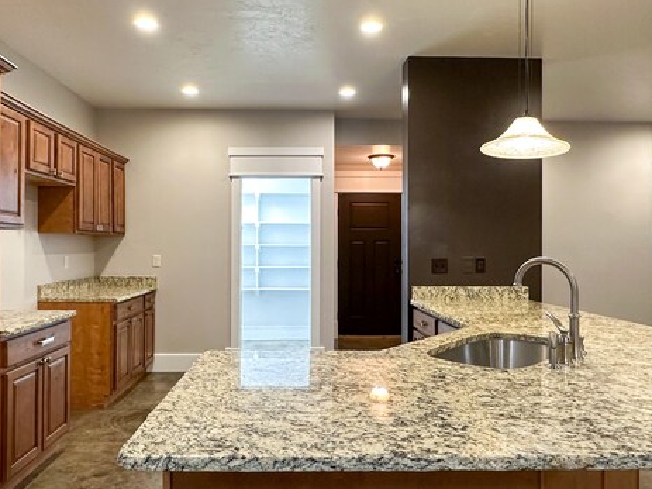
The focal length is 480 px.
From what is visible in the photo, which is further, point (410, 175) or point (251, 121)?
point (251, 121)

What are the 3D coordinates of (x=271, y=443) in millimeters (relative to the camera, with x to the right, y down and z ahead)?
(-108, 388, 917)

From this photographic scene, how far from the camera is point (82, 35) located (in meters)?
3.20

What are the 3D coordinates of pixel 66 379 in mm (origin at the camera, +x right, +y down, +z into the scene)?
(-1659, 865, 2947)

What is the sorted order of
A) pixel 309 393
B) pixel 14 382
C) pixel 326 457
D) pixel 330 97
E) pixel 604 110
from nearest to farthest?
pixel 326 457 → pixel 309 393 → pixel 14 382 → pixel 330 97 → pixel 604 110

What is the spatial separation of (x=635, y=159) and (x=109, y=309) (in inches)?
238

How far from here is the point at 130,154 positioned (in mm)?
4817

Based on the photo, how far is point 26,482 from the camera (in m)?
2.53

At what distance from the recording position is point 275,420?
104 cm

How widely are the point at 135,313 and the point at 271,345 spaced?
1631mm

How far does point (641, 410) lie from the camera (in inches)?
44.8

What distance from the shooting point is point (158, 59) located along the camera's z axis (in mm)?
3610

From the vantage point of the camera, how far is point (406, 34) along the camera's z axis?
10.7ft

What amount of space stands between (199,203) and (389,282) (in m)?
3.02

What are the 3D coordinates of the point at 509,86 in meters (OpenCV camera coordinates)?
(1.38, -1.19, 3.72)

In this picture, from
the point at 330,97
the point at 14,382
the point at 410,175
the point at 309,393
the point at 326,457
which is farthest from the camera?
the point at 330,97

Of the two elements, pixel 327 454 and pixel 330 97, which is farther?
pixel 330 97

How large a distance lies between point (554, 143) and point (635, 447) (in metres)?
1.87

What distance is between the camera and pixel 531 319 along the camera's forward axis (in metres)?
2.67

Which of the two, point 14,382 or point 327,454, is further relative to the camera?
point 14,382

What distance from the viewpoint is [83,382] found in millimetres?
3673

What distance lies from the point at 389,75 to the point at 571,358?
300 centimetres

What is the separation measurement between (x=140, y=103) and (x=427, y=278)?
10.7ft
